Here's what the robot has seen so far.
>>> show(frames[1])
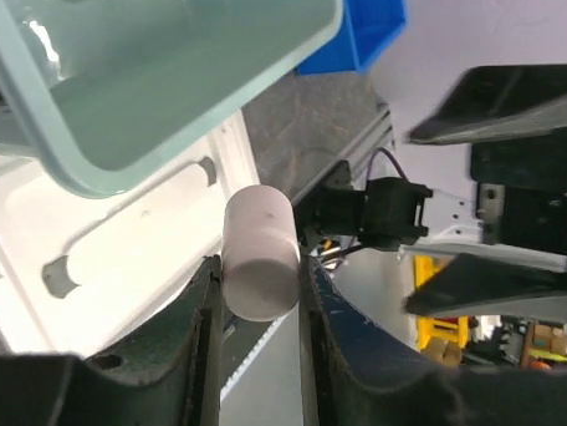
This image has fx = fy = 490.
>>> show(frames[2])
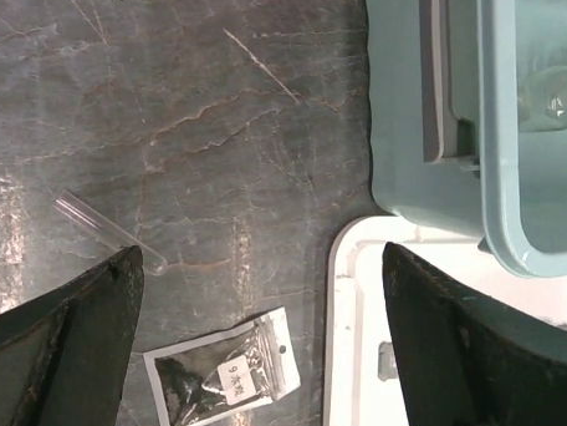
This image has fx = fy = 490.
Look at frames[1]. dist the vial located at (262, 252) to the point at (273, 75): 20.8 centimetres
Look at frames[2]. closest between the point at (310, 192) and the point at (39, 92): the point at (39, 92)
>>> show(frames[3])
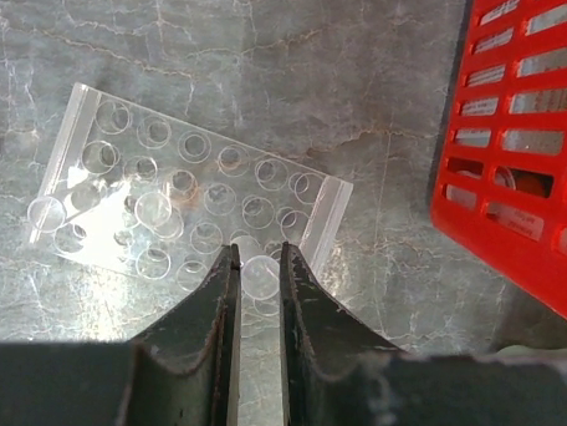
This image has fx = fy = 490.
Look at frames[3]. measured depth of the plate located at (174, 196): 24.7 centimetres
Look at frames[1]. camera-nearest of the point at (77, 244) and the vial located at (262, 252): the vial located at (262, 252)
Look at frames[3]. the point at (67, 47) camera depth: 23.1 centimetres
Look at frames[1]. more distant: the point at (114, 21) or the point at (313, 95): the point at (313, 95)
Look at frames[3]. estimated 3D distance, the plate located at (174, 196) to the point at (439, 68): 15.8 centimetres
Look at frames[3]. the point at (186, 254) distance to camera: 25.4 centimetres
